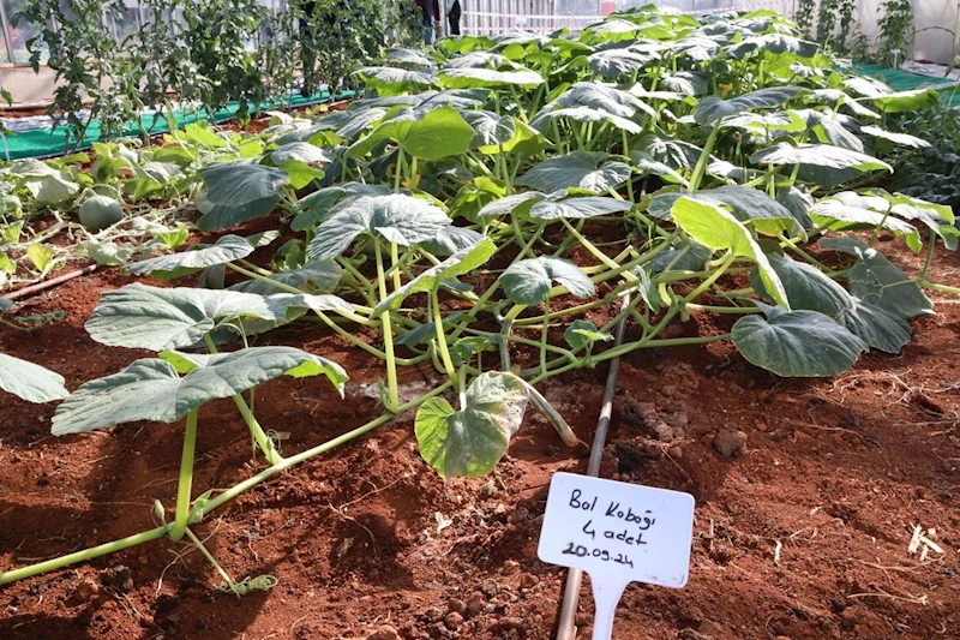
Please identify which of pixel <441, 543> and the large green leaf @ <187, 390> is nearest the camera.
large green leaf @ <187, 390>
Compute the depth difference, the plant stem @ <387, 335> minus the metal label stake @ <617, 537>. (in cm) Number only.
37.7
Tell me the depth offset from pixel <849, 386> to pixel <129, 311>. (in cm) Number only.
-25.0
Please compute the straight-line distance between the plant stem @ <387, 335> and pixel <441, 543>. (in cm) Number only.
29.2
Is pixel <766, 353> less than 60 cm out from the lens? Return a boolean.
false
